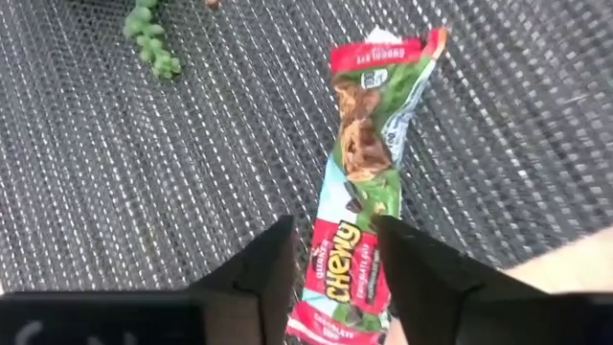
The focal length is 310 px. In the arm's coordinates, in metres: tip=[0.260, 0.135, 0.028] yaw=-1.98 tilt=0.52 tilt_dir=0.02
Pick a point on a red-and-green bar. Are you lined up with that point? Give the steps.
Red-and-green bar: pixel (356, 182)
Where the gripper would land: (341, 225)
Offset right in the picture ≈ 0.006 m
Offset up in the picture ≈ 0.016 m
Picture right, in the arm's axes = (cos(yaw), sin(yaw)) = (cos(-1.98), sin(-1.98)) = (-0.398, -0.917)
Picture up, in the arm's axes = (-sin(yaw), cos(yaw)) = (0.917, -0.398)
Move = offset right * picture right + offset up * picture up = 0.006 * (-0.398, -0.917) + 0.016 * (0.917, -0.398) = (0.012, -0.012) m
Goal = tip + move = (0.260, 0.135) + (0.012, -0.012) = (0.272, 0.123) m
Length of the move = sqrt(0.012^2 + (-0.012)^2) = 0.017 m
Lined up (within 0.02 m)? 0.017 < 0.02, so yes
